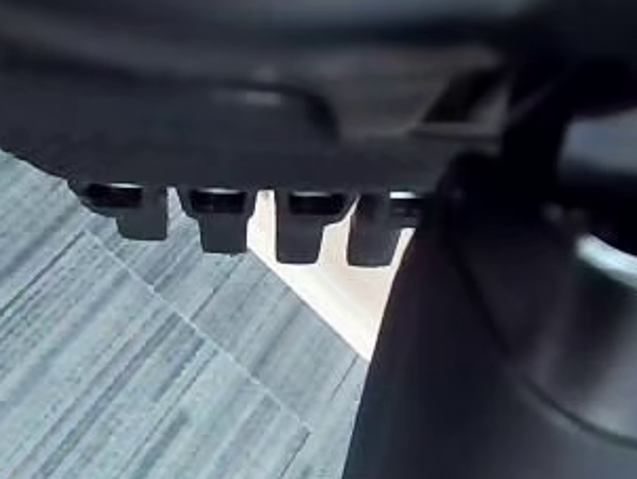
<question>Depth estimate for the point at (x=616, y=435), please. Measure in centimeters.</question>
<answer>About 4.3 centimeters.</answer>
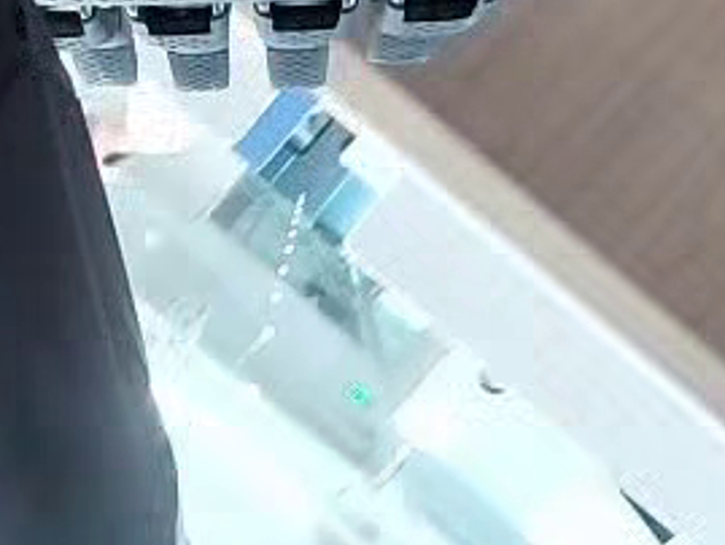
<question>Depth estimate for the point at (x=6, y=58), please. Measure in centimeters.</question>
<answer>About 5.5 centimeters.</answer>
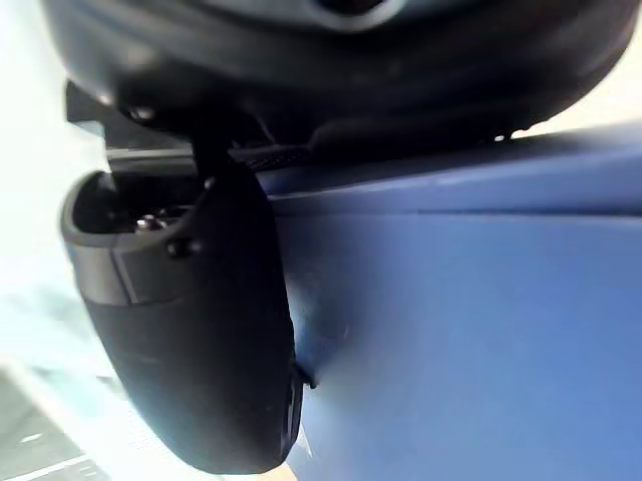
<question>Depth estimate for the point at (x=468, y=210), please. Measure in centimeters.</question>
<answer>About 3.9 centimeters.</answer>
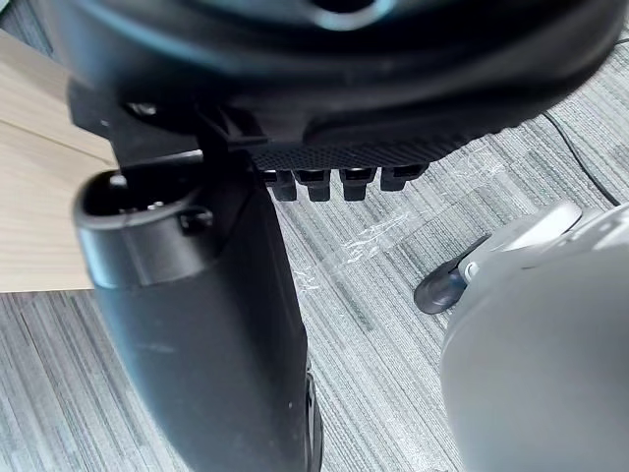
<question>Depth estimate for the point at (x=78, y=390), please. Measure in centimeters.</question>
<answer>About 78.8 centimeters.</answer>
